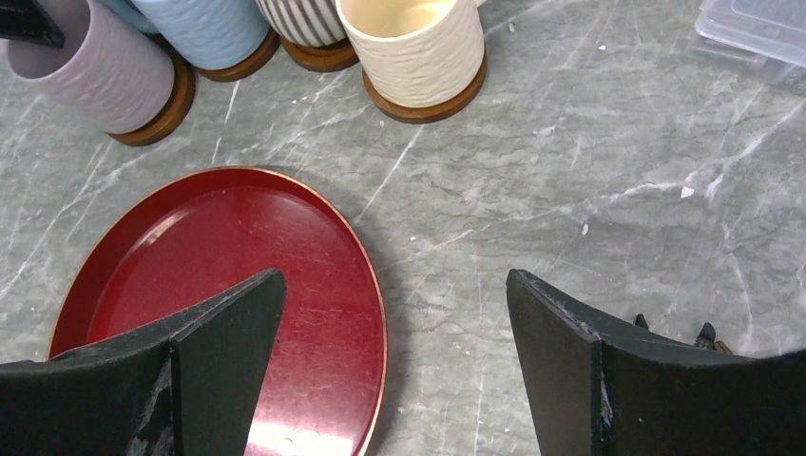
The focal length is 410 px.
Is the brown coaster seen at (418, 116) on the gripper's line, within 2 inches? Return a boolean. Answer: false
From the wrist camera view, how far is the cream mug seen at (415, 37) from the fingertips? I need it in inches. No need to be exact. Write numbers in words. Answer: seven inches
Advance the TCP 5 inches along its approach direction: would it remain short of the brown coaster seen at (418, 116)? Return a boolean. Answer: true
